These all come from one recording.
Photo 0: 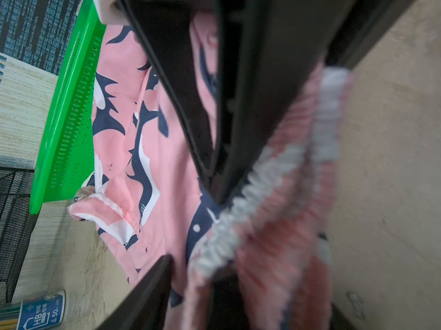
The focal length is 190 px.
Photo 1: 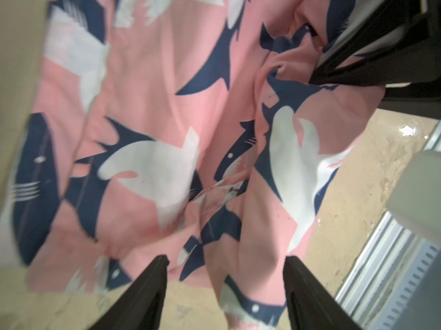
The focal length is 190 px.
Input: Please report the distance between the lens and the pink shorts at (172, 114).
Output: about 12.1cm
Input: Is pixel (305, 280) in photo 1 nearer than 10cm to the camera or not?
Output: yes
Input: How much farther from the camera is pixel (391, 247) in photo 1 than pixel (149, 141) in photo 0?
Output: 6.8cm
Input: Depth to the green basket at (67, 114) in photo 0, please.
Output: about 29.1cm
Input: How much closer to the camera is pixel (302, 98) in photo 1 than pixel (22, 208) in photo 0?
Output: 39.1cm
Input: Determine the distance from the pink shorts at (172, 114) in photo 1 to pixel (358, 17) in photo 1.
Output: about 14.1cm
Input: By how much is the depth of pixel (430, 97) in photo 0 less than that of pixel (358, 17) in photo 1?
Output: 3.8cm
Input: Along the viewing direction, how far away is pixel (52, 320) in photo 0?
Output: about 42.1cm
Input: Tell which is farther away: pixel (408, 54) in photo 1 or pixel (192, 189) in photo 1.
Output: pixel (192, 189) in photo 1
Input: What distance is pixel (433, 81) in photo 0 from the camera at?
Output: about 8.1cm
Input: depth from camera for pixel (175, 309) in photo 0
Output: about 8.4cm
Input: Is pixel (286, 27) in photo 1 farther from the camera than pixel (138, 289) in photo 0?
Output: yes
